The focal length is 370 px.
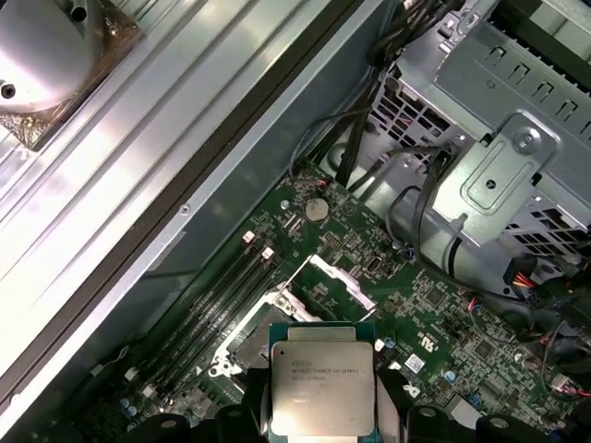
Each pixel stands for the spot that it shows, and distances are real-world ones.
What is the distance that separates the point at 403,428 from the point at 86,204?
34.7 cm

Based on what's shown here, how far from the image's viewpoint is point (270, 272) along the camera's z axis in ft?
1.007

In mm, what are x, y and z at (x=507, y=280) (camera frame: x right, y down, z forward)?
(160, 40, 273)

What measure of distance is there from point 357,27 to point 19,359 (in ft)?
0.714

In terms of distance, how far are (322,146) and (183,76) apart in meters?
0.154

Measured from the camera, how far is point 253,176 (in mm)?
245

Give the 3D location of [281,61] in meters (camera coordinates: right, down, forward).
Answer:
(-0.007, -0.077, 0.170)

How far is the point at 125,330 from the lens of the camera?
271 mm

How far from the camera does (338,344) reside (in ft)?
0.484

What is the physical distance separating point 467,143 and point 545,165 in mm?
48

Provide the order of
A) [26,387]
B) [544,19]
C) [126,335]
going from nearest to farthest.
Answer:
[26,387]
[544,19]
[126,335]

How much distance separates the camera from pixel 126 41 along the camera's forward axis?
34.7cm

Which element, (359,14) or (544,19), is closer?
(359,14)

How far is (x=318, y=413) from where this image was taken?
0.468ft

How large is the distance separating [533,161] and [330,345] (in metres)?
0.182

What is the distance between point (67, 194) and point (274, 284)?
222 millimetres

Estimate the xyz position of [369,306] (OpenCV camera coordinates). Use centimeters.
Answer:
(6.2, 6.7, 30.4)

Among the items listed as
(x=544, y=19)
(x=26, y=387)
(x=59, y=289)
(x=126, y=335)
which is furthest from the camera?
(x=59, y=289)

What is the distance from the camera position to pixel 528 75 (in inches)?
9.17

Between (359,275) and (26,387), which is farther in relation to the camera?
(359,275)

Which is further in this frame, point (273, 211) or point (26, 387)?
point (273, 211)

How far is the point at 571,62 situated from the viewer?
233 mm

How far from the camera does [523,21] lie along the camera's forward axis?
0.235m
